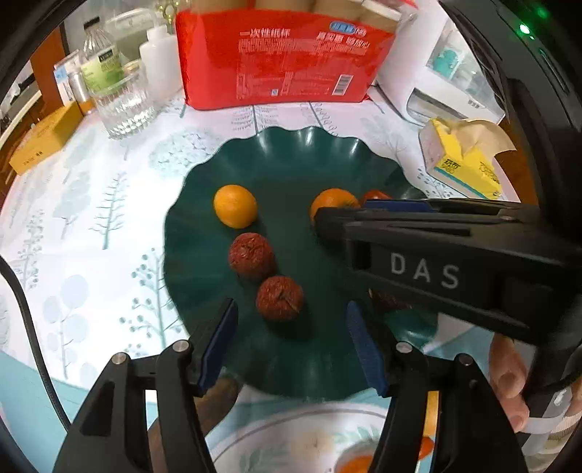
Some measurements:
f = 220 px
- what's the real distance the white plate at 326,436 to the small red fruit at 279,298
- Somewhere around 4.7 in.
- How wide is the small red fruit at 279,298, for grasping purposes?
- Looks like 1.2 in.
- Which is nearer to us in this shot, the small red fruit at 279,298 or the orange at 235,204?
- The small red fruit, by the look of it.
